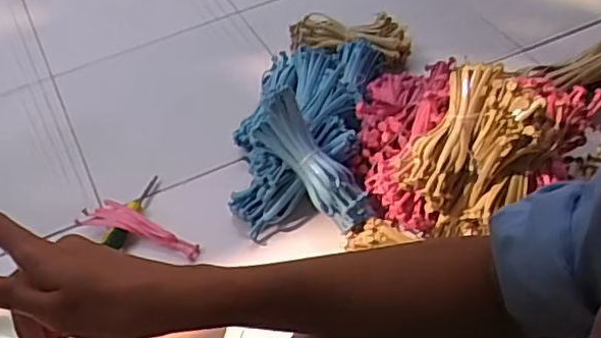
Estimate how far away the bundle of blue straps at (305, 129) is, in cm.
102.5
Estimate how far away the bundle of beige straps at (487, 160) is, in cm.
85.3
